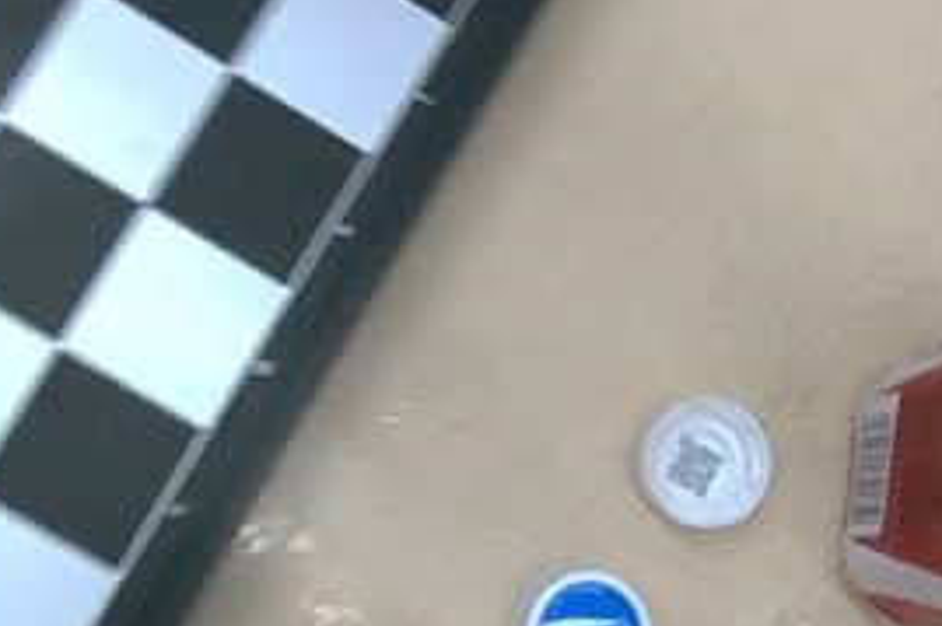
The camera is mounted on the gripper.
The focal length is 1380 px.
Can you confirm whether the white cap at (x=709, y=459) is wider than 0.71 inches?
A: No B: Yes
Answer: B: Yes
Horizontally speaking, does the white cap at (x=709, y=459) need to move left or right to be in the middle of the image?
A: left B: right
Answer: A: left
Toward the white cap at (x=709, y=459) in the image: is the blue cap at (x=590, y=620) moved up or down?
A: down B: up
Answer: B: up
